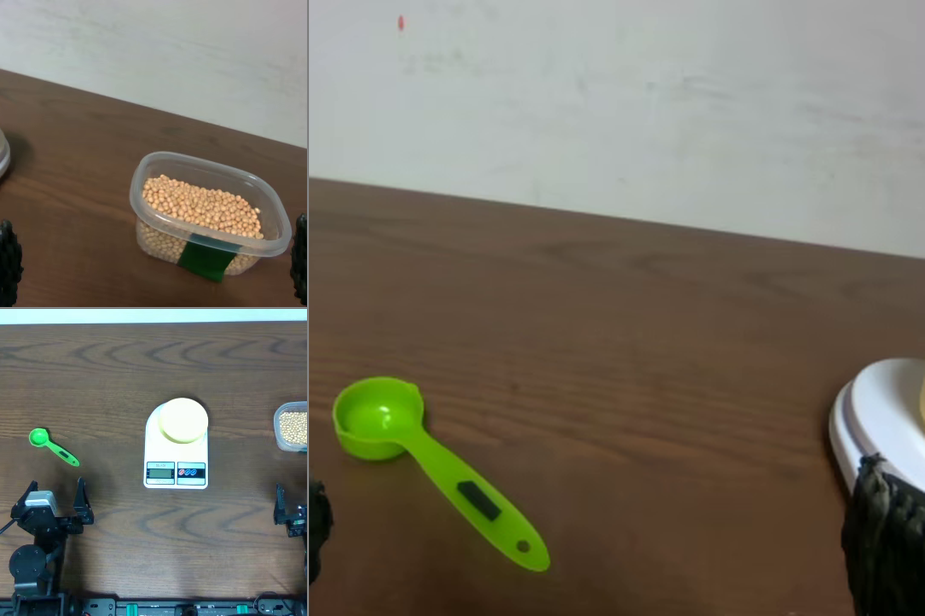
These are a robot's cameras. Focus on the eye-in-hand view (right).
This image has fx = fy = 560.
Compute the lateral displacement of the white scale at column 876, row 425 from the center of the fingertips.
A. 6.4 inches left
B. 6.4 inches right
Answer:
B.
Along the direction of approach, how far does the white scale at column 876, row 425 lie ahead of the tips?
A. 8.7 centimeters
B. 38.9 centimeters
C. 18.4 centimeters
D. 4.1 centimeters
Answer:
C.
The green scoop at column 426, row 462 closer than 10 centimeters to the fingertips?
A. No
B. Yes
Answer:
A.
